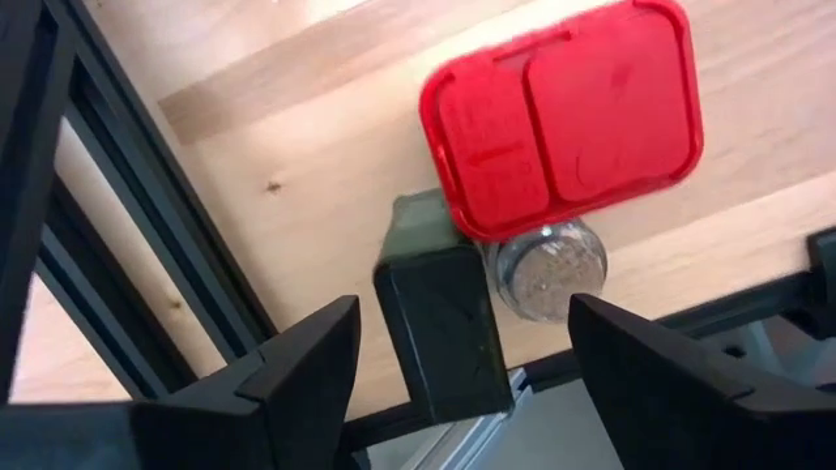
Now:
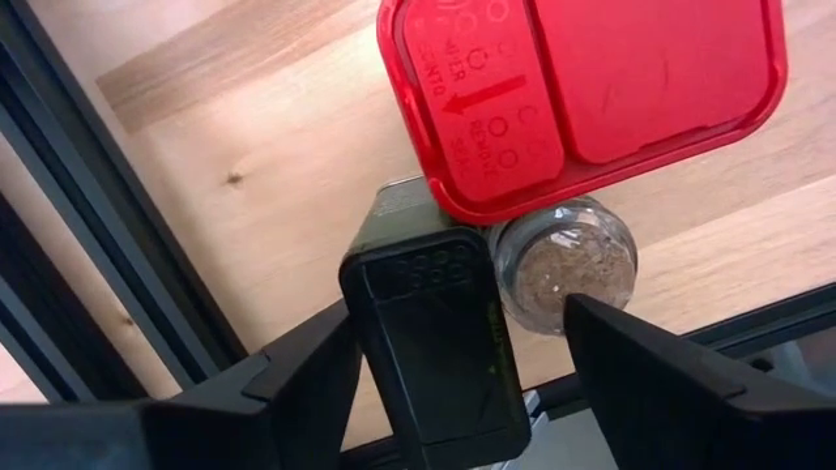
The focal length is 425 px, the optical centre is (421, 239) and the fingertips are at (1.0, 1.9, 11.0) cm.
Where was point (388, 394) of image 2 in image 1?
[407, 367]
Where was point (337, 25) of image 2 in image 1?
[367, 63]
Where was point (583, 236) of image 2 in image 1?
[565, 247]
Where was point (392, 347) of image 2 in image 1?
[411, 332]
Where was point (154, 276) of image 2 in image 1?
[207, 266]
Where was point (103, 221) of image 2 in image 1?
[165, 220]
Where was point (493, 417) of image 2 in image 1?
[482, 382]
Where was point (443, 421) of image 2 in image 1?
[446, 385]
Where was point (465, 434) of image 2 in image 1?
[462, 395]
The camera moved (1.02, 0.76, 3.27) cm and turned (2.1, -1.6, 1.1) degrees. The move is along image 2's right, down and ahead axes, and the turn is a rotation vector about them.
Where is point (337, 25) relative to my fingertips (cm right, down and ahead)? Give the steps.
In image 1: (367, 63)
Lens distortion: small
Corrected for the turn = (367, 63) rotated by (-2.1, 1.6, -1.1) degrees = (377, 82)
Shift in y = 82 - 25 = 57 px
Pixels from centre = 82 - 239 = -157 px
Depth = (focal length * move down - pixels from centre * move ahead) / shift = (425 * 0.76 - (-157) * 3.27) / 57 = (323 - (-513.39)) / 57 = 836.39 / 57 = 14.7 cm
Right of the camera = (x - centre x) * depth / focal length = (337 - 421) * 14.7 / 425 = -2.9 cm
Down from the camera = (y - centre y) * depth / focal length = (25 - 239) * 14.7 / 425 = -7.4 cm
From the fingertips = (right, down, depth) - fingertips = (-2.9, -7.4, 14.7) - (1.0, 1.9, 11.0) = (-3.9, -9.3, 3.7) cm
Would closing now pinch that exact spot? no
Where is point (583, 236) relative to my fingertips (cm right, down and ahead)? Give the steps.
In image 1: (565, 247)
Lens distortion: small
Corrected for the turn = (565, 247) rotated by (-2.1, 1.6, -1.1) degrees = (579, 260)
Shift in y = 260 - 236 = 24 px
Pixels from centre = 260 - 239 = 21 px
Depth = (focal length * move down - pixels from centre * move ahead) / shift = (425 * 0.76 - 21 * 3.27) / 24 = (323 - 68.67) / 24 = 254.33 / 24 = 10.6 cm
Right of the camera = (x - centre x) * depth / focal length = (583 - 421) * 10.6 / 425 = 4.0 cm
Down from the camera = (y - centre y) * depth / focal length = (236 - 239) * 10.6 / 425 = -0.1 cm
From the fingertips = (right, down, depth) - fingertips = (4.0, -0.1, 10.6) - (1.0, 1.9, 11.0) = (3.0, -2.0, -0.4) cm
Would closing now pinch that exact spot? no
